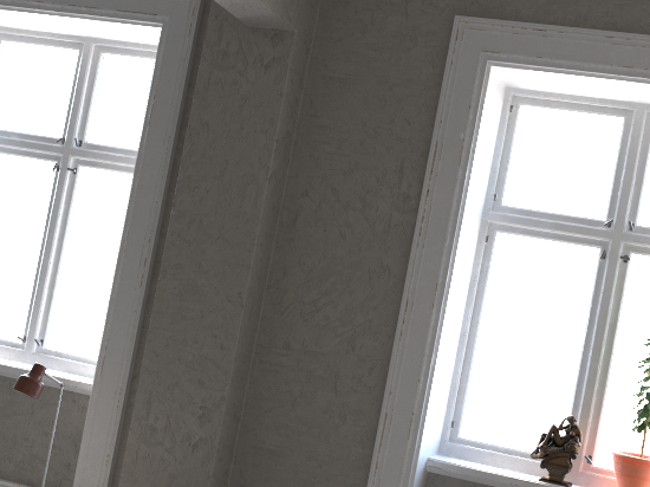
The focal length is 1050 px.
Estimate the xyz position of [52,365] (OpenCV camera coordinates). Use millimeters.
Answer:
(-1494, 680, 5925)

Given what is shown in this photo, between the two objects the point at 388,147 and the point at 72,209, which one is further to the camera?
the point at 72,209

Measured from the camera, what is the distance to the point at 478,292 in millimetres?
5161

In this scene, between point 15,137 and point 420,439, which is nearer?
point 420,439

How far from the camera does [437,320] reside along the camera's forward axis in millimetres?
4787

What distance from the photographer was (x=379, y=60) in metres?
5.07

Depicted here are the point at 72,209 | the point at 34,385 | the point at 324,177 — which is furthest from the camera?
the point at 72,209

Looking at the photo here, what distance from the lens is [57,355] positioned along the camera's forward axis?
5956mm

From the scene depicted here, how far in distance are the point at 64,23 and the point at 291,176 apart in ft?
5.44

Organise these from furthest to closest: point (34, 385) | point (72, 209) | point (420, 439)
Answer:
point (72, 209) > point (420, 439) > point (34, 385)

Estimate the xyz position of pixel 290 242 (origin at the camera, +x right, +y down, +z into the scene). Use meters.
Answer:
(-0.16, 0.00, 5.12)

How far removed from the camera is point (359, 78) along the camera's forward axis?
510 centimetres

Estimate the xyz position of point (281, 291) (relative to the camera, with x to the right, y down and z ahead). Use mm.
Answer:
(-205, 233, 5104)

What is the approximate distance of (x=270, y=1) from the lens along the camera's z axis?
4728mm

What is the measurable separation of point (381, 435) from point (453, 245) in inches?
37.1

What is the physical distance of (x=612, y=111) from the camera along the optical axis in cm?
504

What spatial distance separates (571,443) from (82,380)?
2.59 metres

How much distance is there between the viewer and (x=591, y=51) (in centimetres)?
468

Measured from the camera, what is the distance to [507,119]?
520 cm

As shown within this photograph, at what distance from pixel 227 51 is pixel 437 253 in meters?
1.41

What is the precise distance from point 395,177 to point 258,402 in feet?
4.15

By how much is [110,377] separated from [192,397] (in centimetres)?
57

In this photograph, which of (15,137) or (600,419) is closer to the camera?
(600,419)
